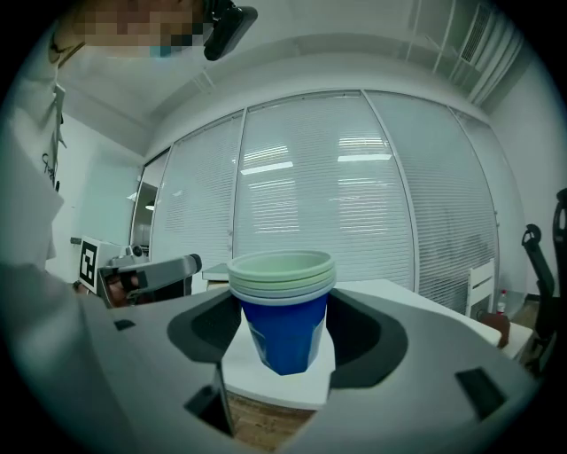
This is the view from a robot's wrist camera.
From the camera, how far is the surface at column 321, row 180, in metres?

0.764

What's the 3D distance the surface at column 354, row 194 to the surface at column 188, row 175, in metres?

1.384

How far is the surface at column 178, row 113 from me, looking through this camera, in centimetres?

148.8

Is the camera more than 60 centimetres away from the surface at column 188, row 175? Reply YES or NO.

YES

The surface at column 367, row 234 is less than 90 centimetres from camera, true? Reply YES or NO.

YES

